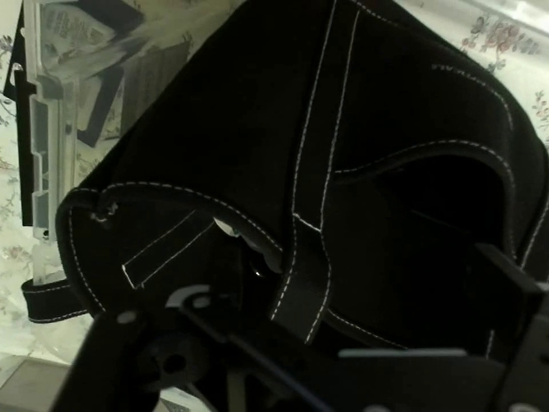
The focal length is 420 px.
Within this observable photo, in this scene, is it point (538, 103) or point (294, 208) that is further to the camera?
point (538, 103)

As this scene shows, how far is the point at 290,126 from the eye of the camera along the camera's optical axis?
301 mm

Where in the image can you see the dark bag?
(229, 126)

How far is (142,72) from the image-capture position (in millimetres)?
315

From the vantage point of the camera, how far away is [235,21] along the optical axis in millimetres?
341

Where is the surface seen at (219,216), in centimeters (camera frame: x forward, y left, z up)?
(22.0, 2.9, -0.6)

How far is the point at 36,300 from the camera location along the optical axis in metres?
0.326

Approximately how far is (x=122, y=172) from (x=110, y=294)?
4.92 inches

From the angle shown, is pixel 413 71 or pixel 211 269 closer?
pixel 413 71

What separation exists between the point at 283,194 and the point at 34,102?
159 millimetres

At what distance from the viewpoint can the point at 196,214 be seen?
38.9 cm

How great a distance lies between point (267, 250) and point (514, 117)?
231 millimetres

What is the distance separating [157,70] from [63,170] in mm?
105

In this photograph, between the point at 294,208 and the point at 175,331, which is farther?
the point at 294,208

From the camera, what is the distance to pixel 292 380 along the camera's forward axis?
0.080 m

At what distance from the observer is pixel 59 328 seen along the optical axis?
0.341m

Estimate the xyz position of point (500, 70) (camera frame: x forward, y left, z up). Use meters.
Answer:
(0.423, -0.228, 0.137)

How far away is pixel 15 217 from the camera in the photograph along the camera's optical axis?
0.646 meters
